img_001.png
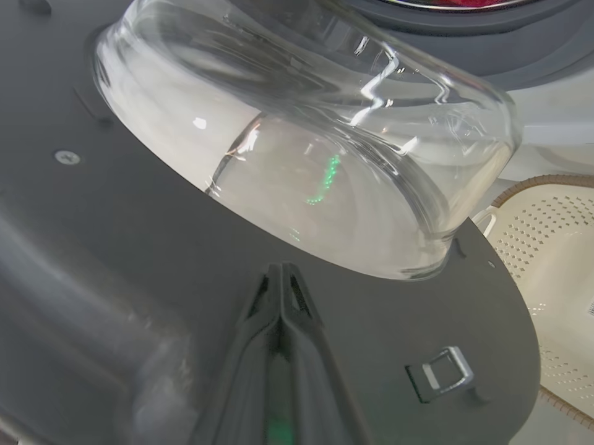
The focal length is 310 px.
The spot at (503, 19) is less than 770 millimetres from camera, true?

Yes.

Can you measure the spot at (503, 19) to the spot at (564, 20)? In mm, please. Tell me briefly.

Around 52 millimetres.

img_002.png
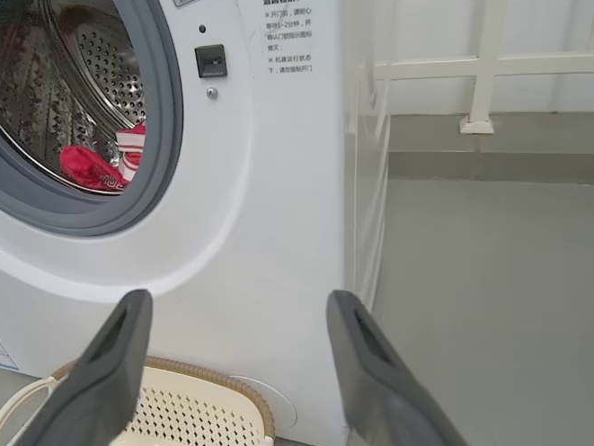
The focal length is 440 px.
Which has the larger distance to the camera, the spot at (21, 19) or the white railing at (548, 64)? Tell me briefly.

The white railing at (548, 64) lies farther out.

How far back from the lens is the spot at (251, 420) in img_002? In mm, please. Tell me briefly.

Roughly 482 millimetres.

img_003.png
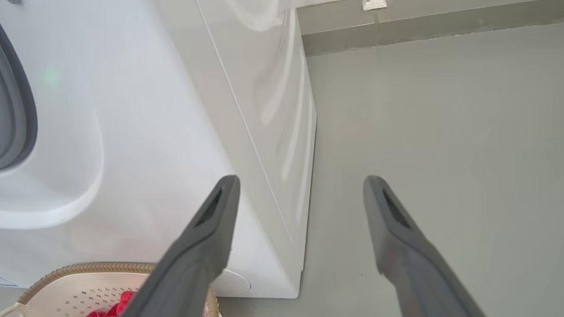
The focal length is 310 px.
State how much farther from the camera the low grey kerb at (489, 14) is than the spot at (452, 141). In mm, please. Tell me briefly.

The low grey kerb at (489, 14) is farther by 245 millimetres.

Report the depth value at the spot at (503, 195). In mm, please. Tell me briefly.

Its depth is about 512 millimetres.

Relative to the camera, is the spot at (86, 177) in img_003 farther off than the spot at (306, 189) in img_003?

No.

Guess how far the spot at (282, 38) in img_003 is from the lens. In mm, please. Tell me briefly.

Somewhere near 474 millimetres.

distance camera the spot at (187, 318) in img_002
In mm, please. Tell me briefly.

Around 466 millimetres.

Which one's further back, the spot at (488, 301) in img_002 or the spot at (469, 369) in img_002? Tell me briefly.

The farther one is the spot at (488, 301) in img_002.

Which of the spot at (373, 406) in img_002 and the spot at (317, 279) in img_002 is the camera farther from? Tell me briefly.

I think the spot at (317, 279) in img_002.

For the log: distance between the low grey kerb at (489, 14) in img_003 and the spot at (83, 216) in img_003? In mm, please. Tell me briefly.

Best guess: 1085 millimetres.

